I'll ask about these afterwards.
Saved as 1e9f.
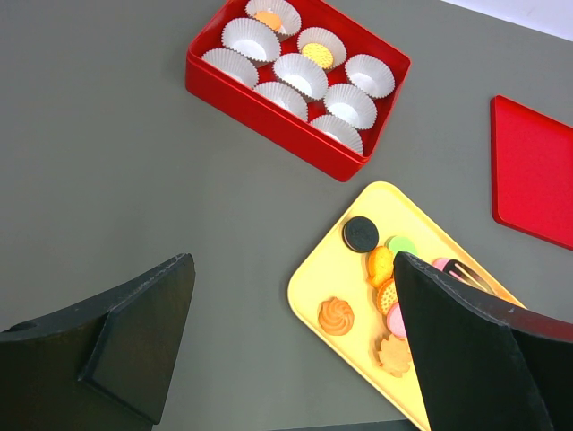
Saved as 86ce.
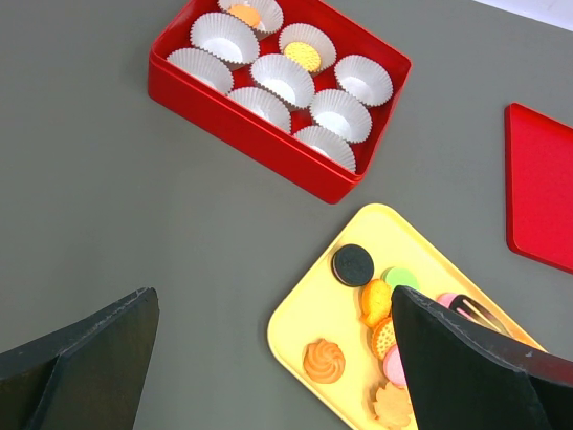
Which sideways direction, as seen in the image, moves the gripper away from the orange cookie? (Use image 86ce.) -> left
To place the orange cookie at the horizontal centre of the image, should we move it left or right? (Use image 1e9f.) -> left
